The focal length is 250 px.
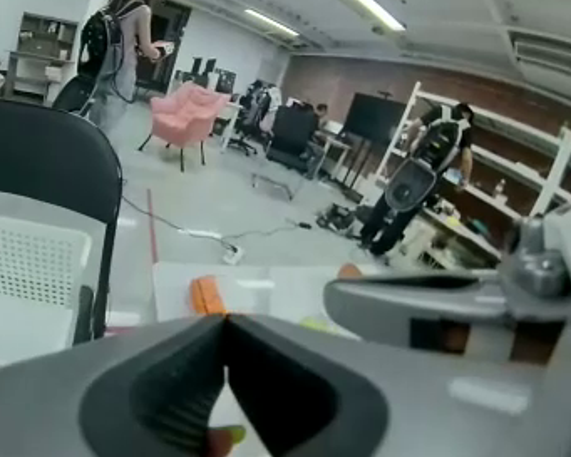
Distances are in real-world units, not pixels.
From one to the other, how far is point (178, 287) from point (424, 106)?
407.6cm

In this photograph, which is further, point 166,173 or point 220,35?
point 220,35

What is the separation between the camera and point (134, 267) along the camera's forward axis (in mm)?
1087

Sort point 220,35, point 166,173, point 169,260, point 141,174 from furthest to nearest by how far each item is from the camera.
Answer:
point 220,35 → point 166,173 → point 141,174 → point 169,260

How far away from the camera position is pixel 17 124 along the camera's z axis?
0.888ft

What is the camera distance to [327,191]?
13.105ft

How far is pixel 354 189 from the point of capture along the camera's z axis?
4.445 metres

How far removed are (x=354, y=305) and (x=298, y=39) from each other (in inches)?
246.91

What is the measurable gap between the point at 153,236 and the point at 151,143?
6.199 ft

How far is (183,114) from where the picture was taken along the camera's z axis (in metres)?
2.392

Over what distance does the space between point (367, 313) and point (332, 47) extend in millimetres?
6294

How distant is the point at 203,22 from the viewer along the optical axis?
12.952 feet

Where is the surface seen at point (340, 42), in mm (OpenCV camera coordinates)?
(1419, -3983, 4760)

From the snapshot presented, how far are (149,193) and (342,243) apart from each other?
1777 mm

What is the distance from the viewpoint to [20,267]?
0.998ft

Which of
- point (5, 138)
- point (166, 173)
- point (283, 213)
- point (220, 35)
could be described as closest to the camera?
point (5, 138)

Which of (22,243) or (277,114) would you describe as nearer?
(22,243)

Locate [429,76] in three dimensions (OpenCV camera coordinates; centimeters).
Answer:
(243.8, -230.2, 352.1)

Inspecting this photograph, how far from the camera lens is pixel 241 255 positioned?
155.5 cm

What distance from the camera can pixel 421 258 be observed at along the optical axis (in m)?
3.029

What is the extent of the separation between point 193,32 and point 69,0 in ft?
8.631

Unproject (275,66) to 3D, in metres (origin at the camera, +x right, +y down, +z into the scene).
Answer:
(-0.083, -3.856, 5.327)

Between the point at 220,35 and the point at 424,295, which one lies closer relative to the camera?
the point at 424,295
